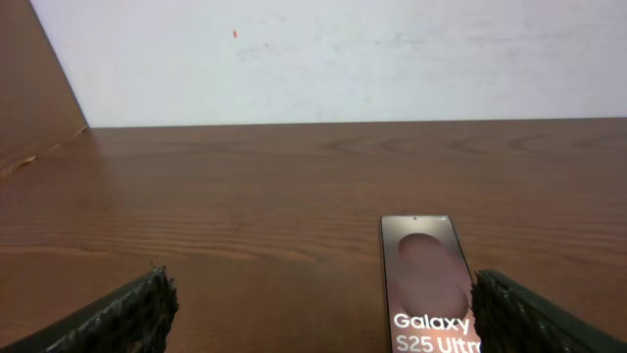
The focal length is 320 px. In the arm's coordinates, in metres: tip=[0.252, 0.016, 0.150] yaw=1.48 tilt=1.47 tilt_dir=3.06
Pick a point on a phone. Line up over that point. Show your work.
Phone: pixel (427, 279)
Going straight down, the gripper lands: below the picture
Error right in the picture ~ 0.095 m
Error up in the picture ~ 0.134 m
Picture right, in the arm's axes = (cos(yaw), sin(yaw)) = (cos(1.48), sin(1.48)) = (0.091, 0.996)
Picture up, in the arm's axes = (-sin(yaw), cos(yaw)) = (-0.996, 0.091)
Move = error right * picture right + error up * picture up = 0.095 * (0.091, 0.996) + 0.134 * (-0.996, 0.091) = (-0.125, 0.107) m
Target = tip + move = (0.252, 0.016) + (-0.125, 0.107) = (0.127, 0.123) m
Distance to move = sqrt((-0.125)**2 + 0.107**2) = 0.165 m
Lined up before moving (within 0.02 m)? 0.165 >= 0.02, so no
